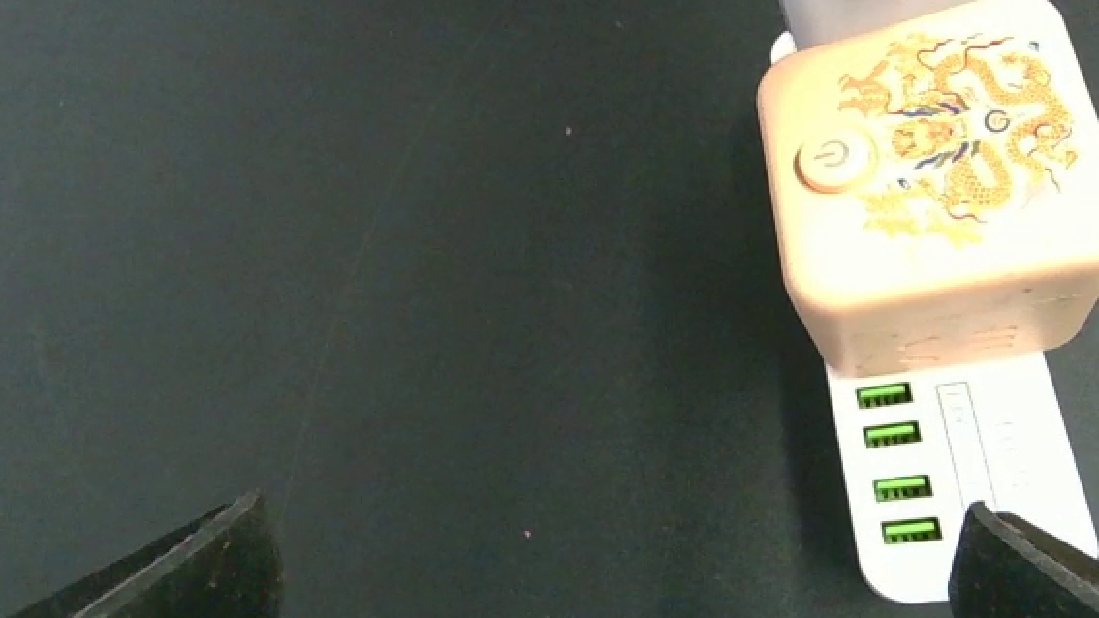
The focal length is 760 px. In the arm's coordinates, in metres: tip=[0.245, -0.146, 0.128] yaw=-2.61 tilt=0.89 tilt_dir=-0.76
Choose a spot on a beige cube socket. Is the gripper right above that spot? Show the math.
Beige cube socket: at (952, 217)
Going straight down, the gripper lands at: (769, 585)
Gap right in the image ≈ 0.049 m
Gap up in the image ≈ 0.056 m
Image right, in the arm's axes = (cos(yaw), sin(yaw)) = (cos(-2.61), sin(-2.61)) = (-0.862, -0.507)
Image up, in the arm's axes = (-sin(yaw), cos(yaw)) = (0.507, -0.862)
Move = gap right × image right + gap up × image up = 0.049 × (-0.862, -0.507) + 0.056 × (0.507, -0.862) = (-0.014, -0.073) m
Goal = tip + move = (0.245, -0.146) + (-0.014, -0.073) = (0.231, -0.219) m
Distance to move = √((-0.014)² + (-0.073)²) = 0.074 m
Lined up (within 0.02 m)? 0.074 ≥ 0.02, so no
